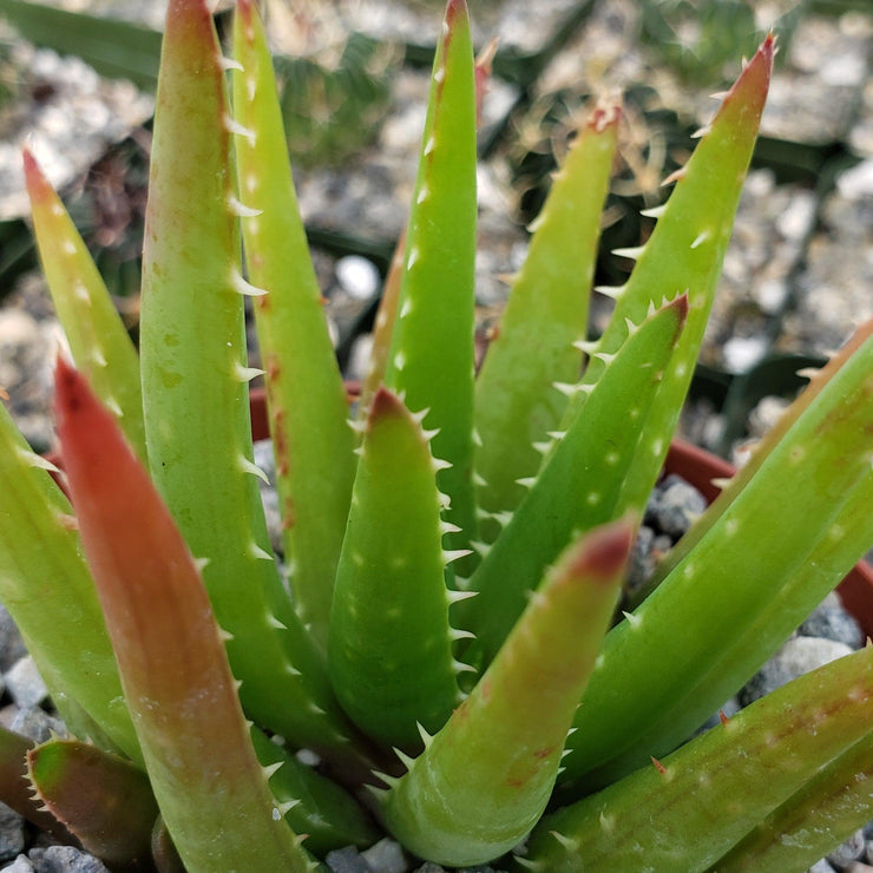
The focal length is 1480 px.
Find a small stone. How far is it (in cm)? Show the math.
Pixel: (792, 664)
Edge pixels: (739, 695), (844, 643)
Apparent size = sqrt((844 - 739)^2 + (695 - 643)^2) = 117 px
Physical size: about 1.5 cm
Depth = focal length * physical size / apparent size = 1480 * 1.5 / 117 = 19.0 cm
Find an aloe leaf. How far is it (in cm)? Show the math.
Pixel: (686, 261)
Edge pixels: (625, 498), (770, 34)
Apparent size = sqrt((770 - 625)^2 + (498 - 34)^2) = 486 px
Physical size: about 5.3 cm
Depth = focal length * physical size / apparent size = 1480 * 5.3 / 486 = 16.1 cm
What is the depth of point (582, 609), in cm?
11.2
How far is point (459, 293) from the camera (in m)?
0.17
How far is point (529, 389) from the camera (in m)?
0.19
